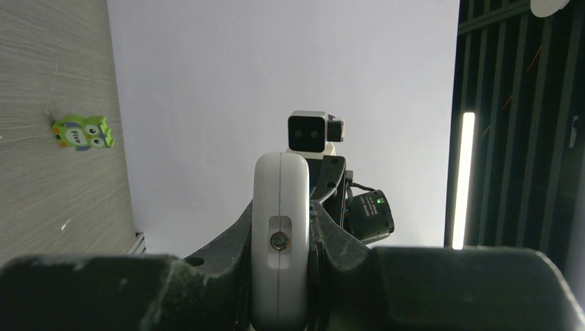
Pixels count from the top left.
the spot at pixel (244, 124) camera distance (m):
0.791
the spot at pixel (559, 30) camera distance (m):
1.700
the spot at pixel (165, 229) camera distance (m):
0.798
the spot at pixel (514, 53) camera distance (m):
1.992
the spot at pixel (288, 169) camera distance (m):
0.089
